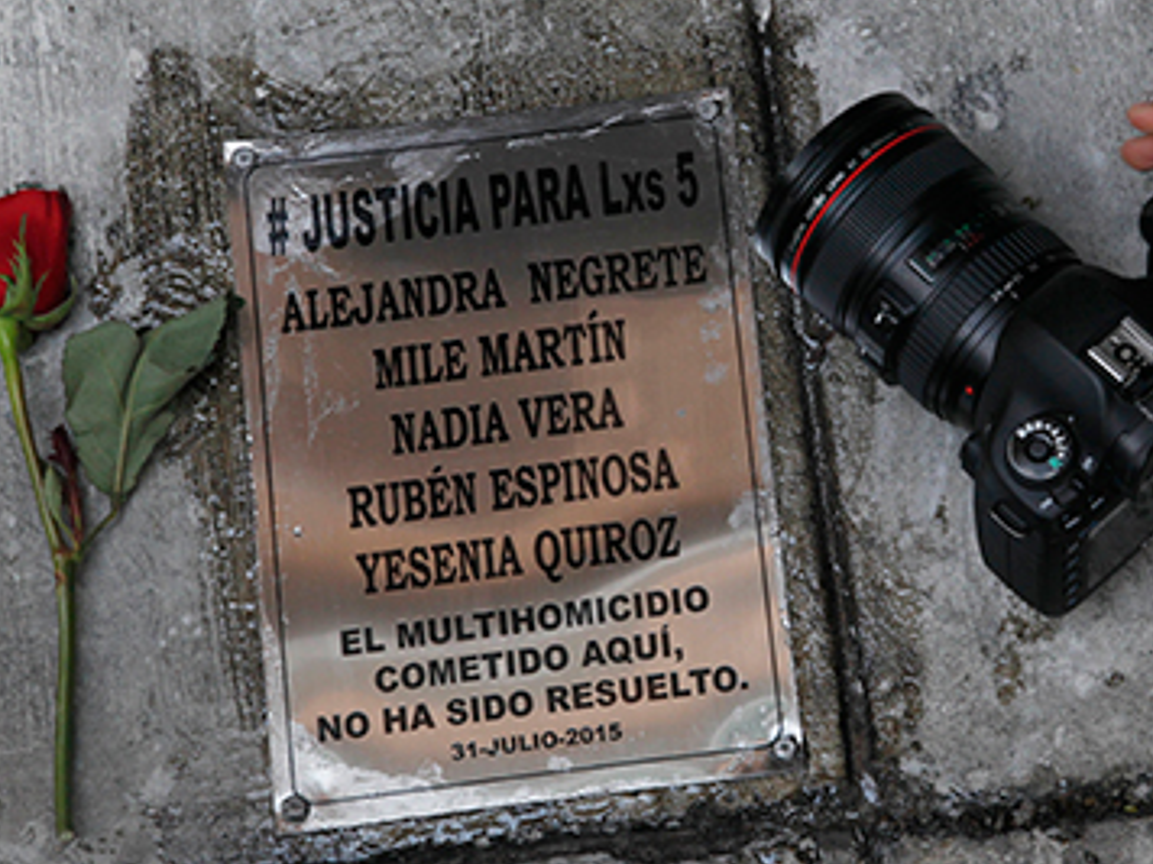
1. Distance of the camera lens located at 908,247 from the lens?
545 millimeters
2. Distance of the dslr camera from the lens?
511 millimeters
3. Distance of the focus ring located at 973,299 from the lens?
539 millimeters
